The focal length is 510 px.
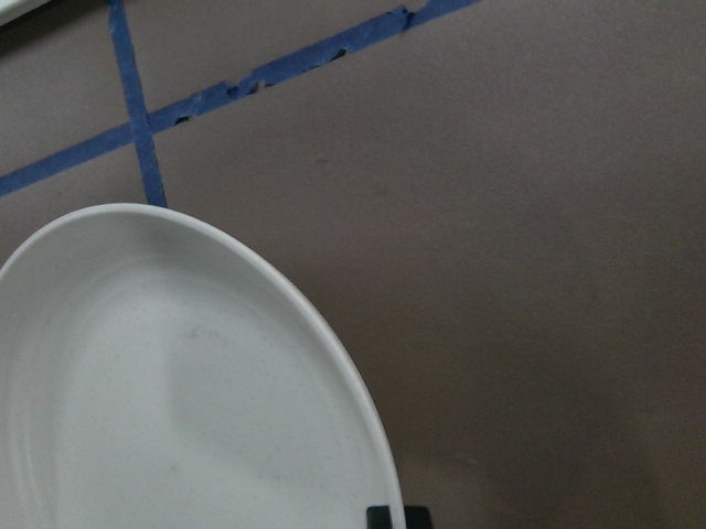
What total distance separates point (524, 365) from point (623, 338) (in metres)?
0.033

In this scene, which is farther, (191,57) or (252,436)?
(191,57)

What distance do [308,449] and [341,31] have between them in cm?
16.0

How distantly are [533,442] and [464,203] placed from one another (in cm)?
8.7

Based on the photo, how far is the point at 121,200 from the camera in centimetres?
23.2

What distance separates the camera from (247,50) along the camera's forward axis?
213 mm

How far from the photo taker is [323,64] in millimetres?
203

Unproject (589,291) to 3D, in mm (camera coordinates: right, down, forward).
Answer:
(80, 10, 173)

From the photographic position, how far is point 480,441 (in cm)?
18.3

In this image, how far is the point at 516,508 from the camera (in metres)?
0.179

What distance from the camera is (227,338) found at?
0.193 m

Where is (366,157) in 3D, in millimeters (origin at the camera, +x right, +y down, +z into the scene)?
(5, -41, 197)

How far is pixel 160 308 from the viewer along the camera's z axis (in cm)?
20.1

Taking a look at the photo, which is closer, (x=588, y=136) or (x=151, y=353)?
(x=588, y=136)

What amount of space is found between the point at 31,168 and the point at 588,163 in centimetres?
24.9

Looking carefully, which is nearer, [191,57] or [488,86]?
[488,86]

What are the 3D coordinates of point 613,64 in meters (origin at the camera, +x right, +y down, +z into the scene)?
(0.087, -0.067, 0.171)

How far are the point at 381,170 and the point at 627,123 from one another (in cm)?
8.5

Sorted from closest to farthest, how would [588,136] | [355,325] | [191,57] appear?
1. [588,136]
2. [355,325]
3. [191,57]

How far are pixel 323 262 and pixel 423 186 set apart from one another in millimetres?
49

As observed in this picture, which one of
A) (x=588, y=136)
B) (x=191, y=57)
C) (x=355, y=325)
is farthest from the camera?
(x=191, y=57)

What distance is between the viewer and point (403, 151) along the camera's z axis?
0.632ft

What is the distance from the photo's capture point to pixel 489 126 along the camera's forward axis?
0.183 metres
